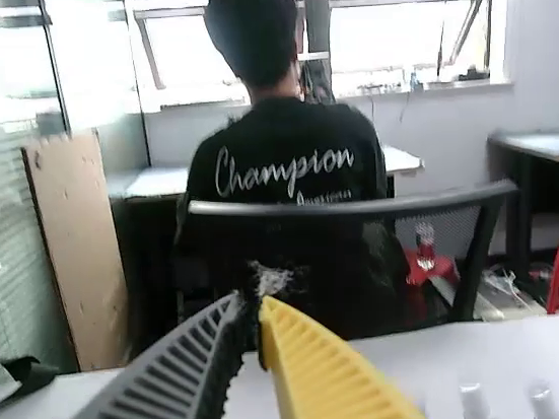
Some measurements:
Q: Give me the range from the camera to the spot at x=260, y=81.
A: about 97 centimeters
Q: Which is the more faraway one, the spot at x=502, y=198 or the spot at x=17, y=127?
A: the spot at x=17, y=127
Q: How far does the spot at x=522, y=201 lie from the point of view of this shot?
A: about 198 centimeters
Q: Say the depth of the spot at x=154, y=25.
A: about 239 centimeters
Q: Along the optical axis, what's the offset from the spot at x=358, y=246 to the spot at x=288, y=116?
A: about 33 centimeters
